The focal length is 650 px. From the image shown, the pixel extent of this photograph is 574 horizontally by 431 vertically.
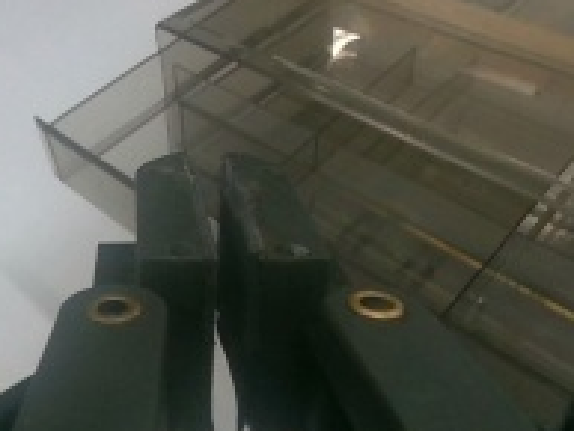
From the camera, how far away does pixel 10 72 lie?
16.32 inches

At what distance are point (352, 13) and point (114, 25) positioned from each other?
21.8cm

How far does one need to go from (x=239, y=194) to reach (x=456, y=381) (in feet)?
0.131

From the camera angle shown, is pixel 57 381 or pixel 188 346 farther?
pixel 188 346

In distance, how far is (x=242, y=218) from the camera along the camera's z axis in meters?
0.087

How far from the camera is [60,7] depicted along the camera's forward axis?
0.477 m

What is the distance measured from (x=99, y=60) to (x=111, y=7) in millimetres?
74

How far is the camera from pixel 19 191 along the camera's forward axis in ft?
1.099

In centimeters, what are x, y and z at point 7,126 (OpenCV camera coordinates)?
(-17.1, -5.5, 37.4)

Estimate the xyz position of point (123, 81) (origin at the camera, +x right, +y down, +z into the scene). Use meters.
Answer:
(-0.064, -0.052, 0.245)

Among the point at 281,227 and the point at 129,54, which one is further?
the point at 129,54

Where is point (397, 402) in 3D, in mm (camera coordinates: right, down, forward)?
(10, 17, 62)

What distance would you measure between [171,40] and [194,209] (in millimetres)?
182

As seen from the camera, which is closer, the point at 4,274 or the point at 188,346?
the point at 188,346

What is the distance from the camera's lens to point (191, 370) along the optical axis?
83 millimetres

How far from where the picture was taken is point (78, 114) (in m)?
0.232

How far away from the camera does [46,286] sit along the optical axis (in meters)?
0.292

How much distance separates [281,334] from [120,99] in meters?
0.189

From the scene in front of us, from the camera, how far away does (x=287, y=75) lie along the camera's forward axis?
0.229 meters

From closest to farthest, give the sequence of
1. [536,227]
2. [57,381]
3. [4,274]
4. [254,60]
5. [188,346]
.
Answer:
1. [57,381]
2. [188,346]
3. [536,227]
4. [254,60]
5. [4,274]

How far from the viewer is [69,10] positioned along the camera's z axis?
47.2cm

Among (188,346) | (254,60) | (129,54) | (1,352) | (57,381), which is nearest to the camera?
(57,381)

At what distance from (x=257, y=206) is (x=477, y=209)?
0.138 meters
